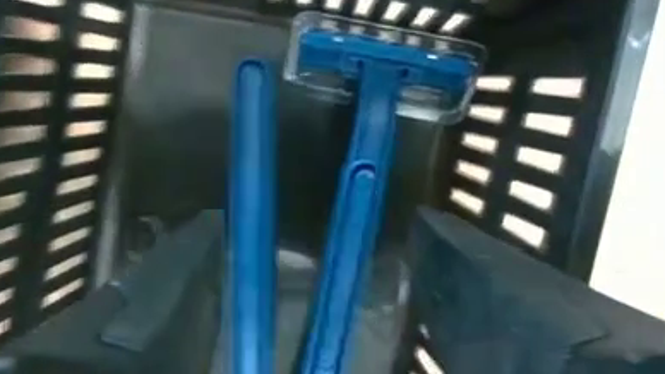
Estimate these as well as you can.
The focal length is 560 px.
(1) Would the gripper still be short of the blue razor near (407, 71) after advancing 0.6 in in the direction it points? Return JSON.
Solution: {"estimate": true}
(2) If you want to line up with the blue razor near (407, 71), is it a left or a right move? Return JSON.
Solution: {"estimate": "right"}
